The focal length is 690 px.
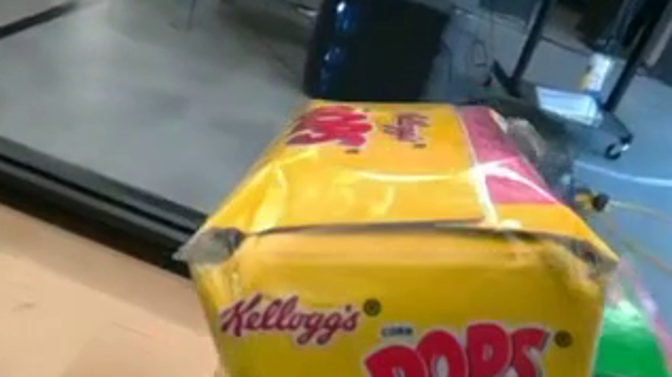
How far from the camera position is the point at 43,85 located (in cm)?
229.0

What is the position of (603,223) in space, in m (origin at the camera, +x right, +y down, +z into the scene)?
(1.017, 0.136, 2.627)

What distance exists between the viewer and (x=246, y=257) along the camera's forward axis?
6.7 cm

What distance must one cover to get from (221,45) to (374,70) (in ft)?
2.33

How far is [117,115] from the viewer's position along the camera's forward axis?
226.3 cm

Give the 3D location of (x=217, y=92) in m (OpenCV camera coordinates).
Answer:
(-0.442, -0.354, 2.610)

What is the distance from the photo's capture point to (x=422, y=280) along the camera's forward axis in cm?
6.5

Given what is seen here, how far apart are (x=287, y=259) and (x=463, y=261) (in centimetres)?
1.7

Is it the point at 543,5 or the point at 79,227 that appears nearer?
the point at 79,227

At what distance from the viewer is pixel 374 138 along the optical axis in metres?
0.09

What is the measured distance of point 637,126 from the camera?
3.78 metres

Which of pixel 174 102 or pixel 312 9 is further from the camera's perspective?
pixel 312 9

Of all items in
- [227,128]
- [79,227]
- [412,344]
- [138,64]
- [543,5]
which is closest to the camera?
[412,344]

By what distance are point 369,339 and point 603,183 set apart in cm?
310.0

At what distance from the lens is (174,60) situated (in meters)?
2.75

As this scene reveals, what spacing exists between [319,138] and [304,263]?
0.03m

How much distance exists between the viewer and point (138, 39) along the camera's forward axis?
2.84 metres

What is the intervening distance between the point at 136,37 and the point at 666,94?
3371 mm

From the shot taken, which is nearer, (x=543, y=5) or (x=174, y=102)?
(x=174, y=102)

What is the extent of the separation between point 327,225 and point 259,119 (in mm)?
2478

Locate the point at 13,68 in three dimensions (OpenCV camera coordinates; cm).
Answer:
(-107.7, -39.7, 233.3)

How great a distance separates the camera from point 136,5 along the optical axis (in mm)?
3153

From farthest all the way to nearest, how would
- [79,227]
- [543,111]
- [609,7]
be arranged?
[609,7], [543,111], [79,227]
